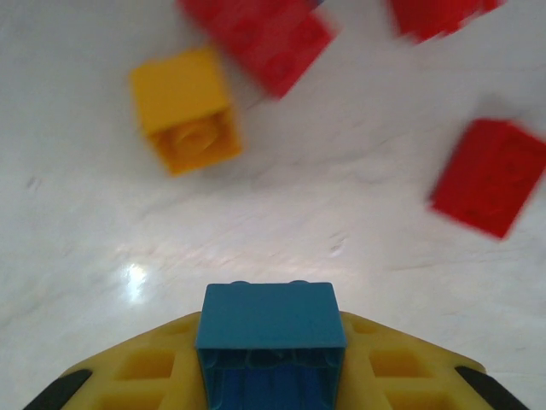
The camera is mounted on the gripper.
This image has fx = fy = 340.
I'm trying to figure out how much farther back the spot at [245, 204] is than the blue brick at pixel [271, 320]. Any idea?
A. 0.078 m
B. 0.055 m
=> A
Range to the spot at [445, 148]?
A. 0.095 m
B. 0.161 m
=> B
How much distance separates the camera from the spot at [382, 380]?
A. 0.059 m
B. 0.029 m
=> A
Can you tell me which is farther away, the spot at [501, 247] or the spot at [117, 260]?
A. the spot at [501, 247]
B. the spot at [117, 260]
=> A
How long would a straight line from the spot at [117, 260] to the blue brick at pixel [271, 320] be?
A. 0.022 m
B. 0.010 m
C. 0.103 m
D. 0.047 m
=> C
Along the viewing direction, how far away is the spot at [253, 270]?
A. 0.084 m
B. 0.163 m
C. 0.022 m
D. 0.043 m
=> B
